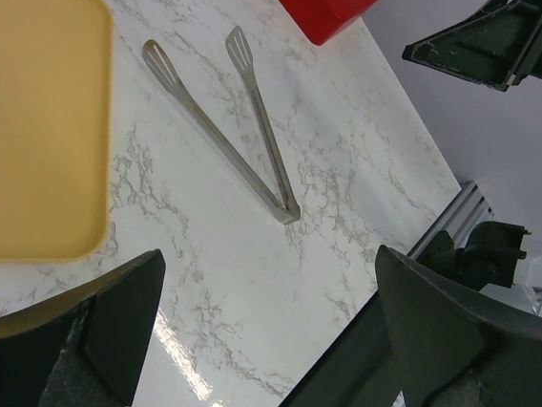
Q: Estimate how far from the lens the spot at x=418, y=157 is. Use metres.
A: That's 0.715 metres.
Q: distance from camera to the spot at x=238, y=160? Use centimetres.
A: I'd say 45.7 centimetres.
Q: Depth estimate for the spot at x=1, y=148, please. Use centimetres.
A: 33.1 centimetres, roughly.
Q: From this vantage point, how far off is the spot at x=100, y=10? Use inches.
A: Estimated at 16.8 inches.
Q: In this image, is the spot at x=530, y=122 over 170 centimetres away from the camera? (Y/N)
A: N
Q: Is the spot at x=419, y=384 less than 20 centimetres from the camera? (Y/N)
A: Y
